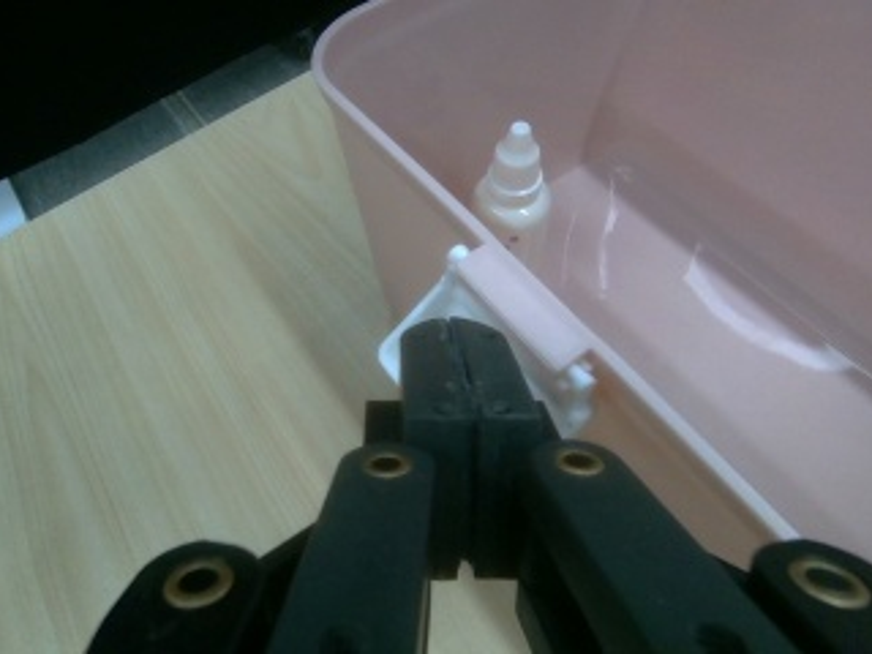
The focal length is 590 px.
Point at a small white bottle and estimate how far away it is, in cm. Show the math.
Location: (513, 197)
Edges: (475, 194), (549, 194)
Size in pixels = 549 - 475 = 74 px
Actual size ~ 2.8 cm
Distance from the camera = focal length * actual size / size in pixels = 590 * 2.8 / 74 = 22.3 cm
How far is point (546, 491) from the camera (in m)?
0.065
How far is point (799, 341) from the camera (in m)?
0.237
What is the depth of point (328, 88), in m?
0.158
